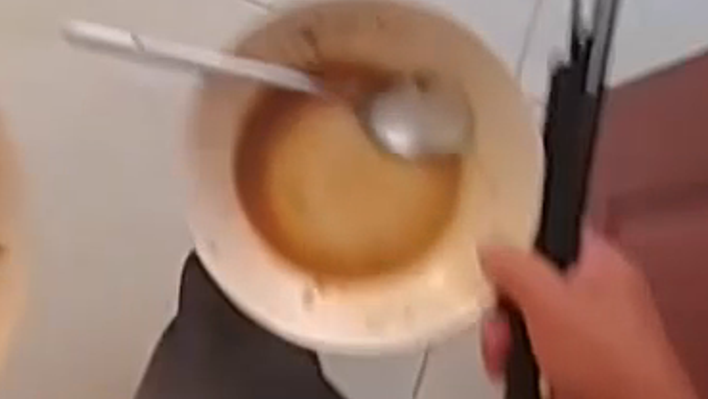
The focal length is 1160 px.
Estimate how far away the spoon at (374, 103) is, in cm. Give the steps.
Edges: (67, 40), (469, 111)
Real span across the line of sight ~ 19.9 cm
Apparent span = sqrt((469 - 67)**2 + (111 - 40)**2) = 408 px
Depth = focal length * real span / apparent span = 1160 * 19.9 / 408 = 56.6 cm
